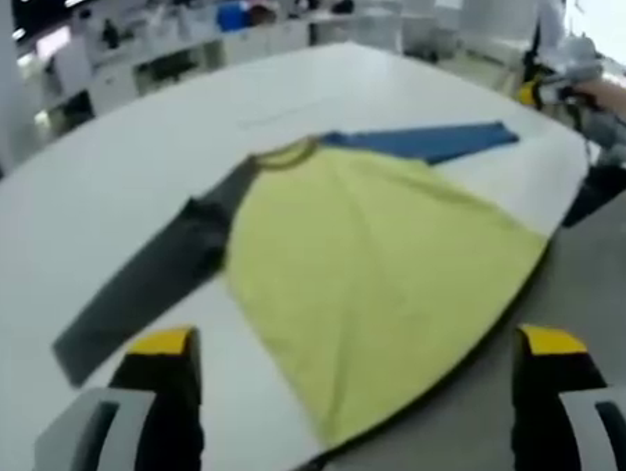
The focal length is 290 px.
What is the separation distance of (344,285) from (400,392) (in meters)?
0.131

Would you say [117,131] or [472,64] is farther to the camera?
[472,64]

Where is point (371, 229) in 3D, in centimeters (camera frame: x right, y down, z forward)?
(7.4, -0.7, 37.3)

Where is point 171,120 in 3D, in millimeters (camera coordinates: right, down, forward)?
(-396, -298, 695)

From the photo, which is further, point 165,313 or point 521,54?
point 521,54

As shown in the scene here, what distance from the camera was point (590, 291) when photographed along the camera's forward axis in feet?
0.819

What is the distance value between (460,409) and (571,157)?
613 mm

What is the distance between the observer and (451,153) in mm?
479

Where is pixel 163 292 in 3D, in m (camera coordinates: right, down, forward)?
(-0.187, 0.073, 0.328)

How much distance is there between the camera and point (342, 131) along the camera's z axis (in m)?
0.563

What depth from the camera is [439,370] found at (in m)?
0.242

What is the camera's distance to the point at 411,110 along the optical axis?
0.621 m

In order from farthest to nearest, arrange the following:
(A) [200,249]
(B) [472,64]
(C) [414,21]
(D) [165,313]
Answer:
(B) [472,64], (C) [414,21], (A) [200,249], (D) [165,313]

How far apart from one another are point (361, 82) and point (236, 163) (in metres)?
0.493

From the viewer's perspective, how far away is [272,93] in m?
0.744

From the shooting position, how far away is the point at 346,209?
40.3cm

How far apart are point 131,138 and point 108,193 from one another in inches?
9.87

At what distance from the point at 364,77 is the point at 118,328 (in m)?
0.882

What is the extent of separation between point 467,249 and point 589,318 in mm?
196

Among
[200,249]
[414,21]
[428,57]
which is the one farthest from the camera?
[428,57]

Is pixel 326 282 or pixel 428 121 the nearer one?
pixel 326 282

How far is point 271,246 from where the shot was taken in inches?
14.40

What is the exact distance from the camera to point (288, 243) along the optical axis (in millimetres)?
366
